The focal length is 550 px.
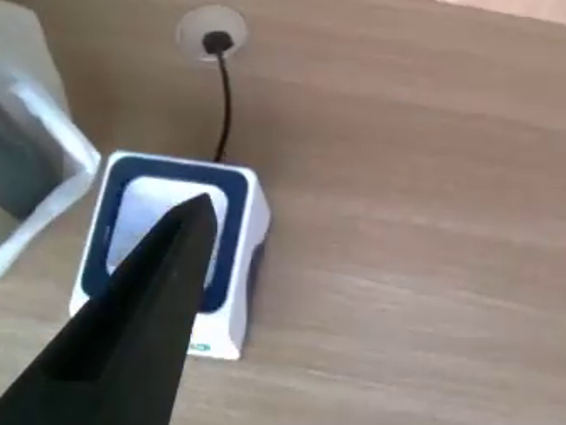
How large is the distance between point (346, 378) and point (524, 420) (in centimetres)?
12.5

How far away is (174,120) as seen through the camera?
1.516ft

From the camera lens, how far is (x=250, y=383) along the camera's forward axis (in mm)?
371

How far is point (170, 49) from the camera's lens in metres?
0.49

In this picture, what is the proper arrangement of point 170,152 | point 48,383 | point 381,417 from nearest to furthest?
point 48,383 → point 381,417 → point 170,152

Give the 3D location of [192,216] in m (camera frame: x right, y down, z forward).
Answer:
(-0.018, 0.001, 0.119)

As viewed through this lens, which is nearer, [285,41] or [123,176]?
[123,176]

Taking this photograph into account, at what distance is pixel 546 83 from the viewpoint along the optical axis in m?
0.47

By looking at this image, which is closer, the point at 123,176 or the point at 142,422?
the point at 142,422

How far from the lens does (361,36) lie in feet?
1.62

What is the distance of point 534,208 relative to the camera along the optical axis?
414 mm

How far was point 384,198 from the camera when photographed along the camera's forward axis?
424 millimetres

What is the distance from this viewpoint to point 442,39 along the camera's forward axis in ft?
1.60

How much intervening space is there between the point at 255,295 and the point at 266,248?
36 mm

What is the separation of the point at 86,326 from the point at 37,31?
0.43 meters

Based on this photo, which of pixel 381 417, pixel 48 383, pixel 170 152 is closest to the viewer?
pixel 48 383

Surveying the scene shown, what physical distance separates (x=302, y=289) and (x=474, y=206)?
0.15 meters

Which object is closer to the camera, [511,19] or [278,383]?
[278,383]

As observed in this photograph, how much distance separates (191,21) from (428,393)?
0.37m

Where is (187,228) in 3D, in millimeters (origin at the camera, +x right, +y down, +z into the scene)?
(-18, 3, 115)

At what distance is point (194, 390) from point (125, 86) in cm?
25.0

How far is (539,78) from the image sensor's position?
0.47m

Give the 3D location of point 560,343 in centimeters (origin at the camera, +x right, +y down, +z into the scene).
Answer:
(19.9, 9.4, 36.7)
